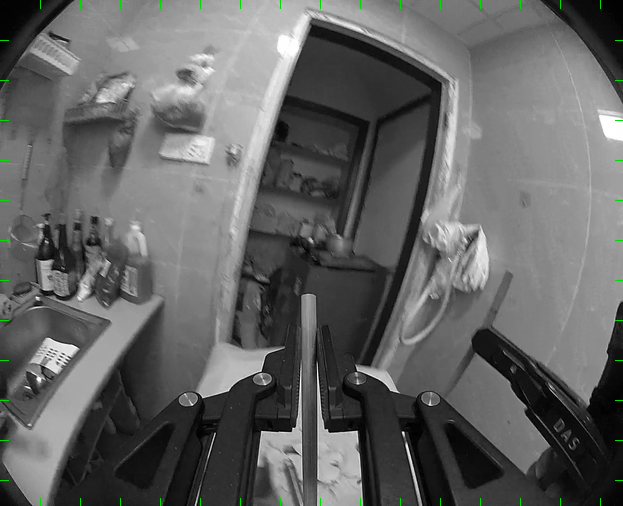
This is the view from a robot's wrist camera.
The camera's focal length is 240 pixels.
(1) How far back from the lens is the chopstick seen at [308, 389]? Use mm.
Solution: About 105 millimetres.
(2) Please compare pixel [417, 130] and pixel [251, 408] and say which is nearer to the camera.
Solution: Pixel [251, 408].
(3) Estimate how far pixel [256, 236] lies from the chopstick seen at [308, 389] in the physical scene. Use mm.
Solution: About 2048 millimetres.
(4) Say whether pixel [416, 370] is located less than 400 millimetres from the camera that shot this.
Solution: No.
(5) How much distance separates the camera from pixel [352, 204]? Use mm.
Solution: About 2002 millimetres.
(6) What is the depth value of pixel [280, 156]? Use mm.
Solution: About 1898 millimetres.
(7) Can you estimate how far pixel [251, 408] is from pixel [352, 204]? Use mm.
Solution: About 2076 millimetres.
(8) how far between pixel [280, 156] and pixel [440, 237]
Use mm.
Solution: About 1598 millimetres.
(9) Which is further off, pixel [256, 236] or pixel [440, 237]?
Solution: Pixel [256, 236].
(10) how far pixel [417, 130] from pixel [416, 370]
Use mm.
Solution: About 1392 millimetres.
